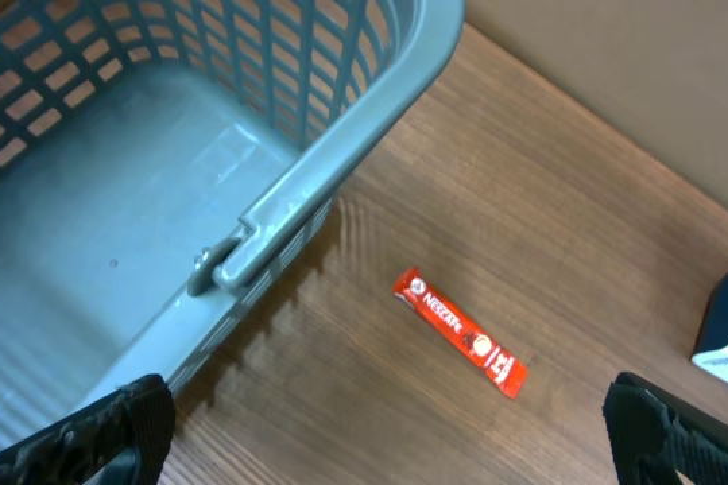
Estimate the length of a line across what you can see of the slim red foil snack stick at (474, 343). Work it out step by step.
True size: about 15.7 cm
Edges: (401, 276), (521, 386)
Size in pixels = sqrt((521 - 401)^2 + (386 - 276)^2) = 163 px
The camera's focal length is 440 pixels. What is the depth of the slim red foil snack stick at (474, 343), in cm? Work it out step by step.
Depth = focal length * true size / size in pixels = 440 * 15.7 / 163 = 42.4 cm
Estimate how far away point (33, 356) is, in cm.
34.2
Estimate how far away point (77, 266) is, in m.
0.36
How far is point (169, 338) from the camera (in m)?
0.13
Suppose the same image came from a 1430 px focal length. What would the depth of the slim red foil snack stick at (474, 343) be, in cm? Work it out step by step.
Depth = focal length * true size / size in pixels = 1430 * 15.7 / 163 = 137.7 cm
